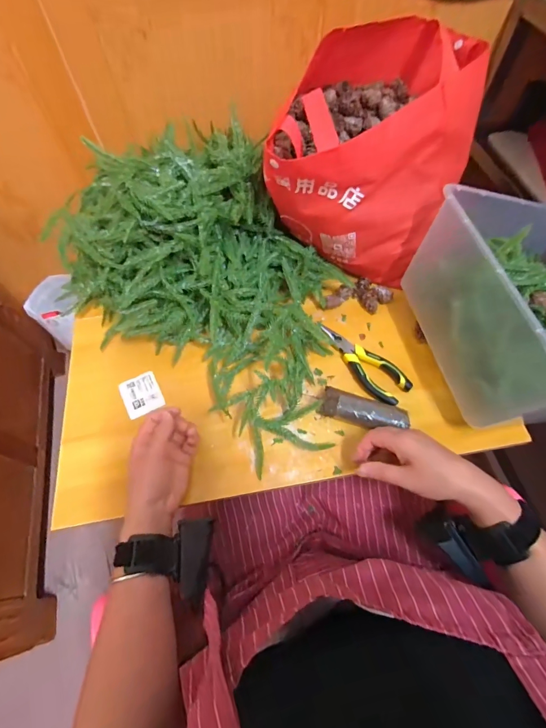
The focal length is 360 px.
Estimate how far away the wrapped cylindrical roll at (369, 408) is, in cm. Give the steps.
Endpoints: (319, 398), (410, 426)
True size ≈ 12.2 cm
Apparent size = sqrt((410 - 319)^2 + (426 - 398)^2) = 95 px
Distance = focal length * true size / apparent size = 360 * 12.2 / 95 = 46.2 cm
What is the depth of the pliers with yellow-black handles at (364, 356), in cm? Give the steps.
Endpoints: (324, 325), (403, 391)
True size ≈ 14.5 cm
Apparent size = sqrt((403 - 324)^2 + (391 - 325)^2) = 103 px
Distance = focal length * true size / apparent size = 360 * 14.5 / 103 = 50.7 cm
